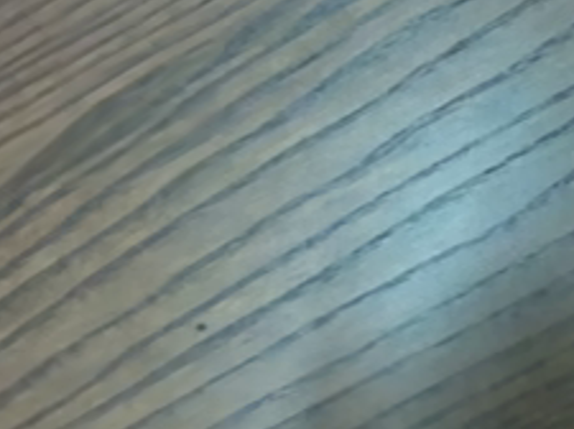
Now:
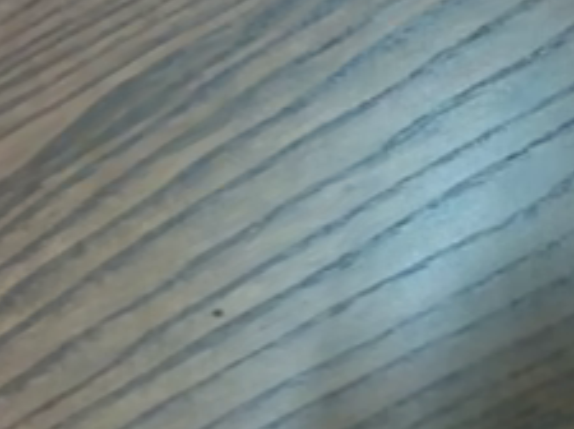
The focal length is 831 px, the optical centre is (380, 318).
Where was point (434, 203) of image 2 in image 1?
[414, 216]
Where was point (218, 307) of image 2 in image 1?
[201, 321]
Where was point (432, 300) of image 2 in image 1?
[413, 312]
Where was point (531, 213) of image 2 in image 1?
[510, 225]
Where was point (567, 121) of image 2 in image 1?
[545, 134]
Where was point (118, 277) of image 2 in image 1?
[101, 292]
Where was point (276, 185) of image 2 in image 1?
[258, 199]
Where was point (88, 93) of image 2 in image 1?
[69, 109]
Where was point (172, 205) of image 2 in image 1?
[154, 220]
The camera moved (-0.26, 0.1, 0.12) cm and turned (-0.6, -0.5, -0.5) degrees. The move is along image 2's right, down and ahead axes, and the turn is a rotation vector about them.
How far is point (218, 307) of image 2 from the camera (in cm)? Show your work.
In image 1: (201, 321)
Lens distortion: small
With the camera's turn undone = (201, 321) rotated by (0.6, 0.5, 0.5) degrees = (209, 311)
Disparity in x = 209 - 218 = -9 px, too small to triangulate
Depth ≈ 20.6 cm
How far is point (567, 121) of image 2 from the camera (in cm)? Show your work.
In image 1: (545, 134)
Lens distortion: small
With the camera's turn undone = (545, 134) rotated by (0.6, 0.5, 0.5) degrees = (555, 126)
Disparity in x = 555 - 567 = -12 px
Pixels from centre = 555 - 380 = 175 px
Depth = (focal length × move right - pixels from centre × move ahead) / disparity = (831 × (-0.26) - 175 × 0.12) / (-12) = (-216.06 - 21) / (-12) = -237.06 / (-12) = 19.8 cm
